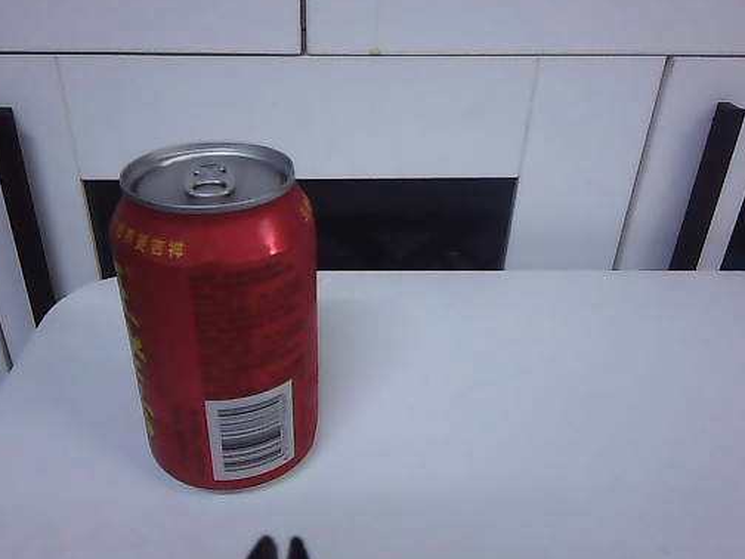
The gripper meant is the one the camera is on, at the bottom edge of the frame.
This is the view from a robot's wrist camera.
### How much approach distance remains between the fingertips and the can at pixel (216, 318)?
Approx. 4.2 inches

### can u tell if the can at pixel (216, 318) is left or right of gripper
Left

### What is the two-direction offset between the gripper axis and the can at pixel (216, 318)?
1.2 inches left, 1.3 inches down

